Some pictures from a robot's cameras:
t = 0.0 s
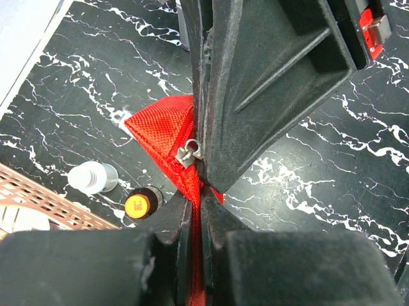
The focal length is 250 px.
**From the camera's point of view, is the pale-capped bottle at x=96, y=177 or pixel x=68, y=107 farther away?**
pixel x=68, y=107

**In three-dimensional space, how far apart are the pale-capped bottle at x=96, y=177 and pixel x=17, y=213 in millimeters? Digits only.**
149

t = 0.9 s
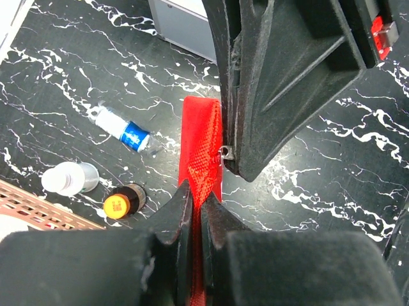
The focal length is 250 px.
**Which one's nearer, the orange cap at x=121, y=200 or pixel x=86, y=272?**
pixel x=86, y=272

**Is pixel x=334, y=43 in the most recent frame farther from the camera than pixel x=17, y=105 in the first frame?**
No.

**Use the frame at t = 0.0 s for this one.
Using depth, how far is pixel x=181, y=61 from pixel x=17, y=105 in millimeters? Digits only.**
287

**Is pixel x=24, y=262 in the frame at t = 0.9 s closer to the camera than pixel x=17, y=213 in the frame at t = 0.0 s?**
Yes.

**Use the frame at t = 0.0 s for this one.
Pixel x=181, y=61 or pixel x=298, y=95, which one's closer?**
pixel x=298, y=95

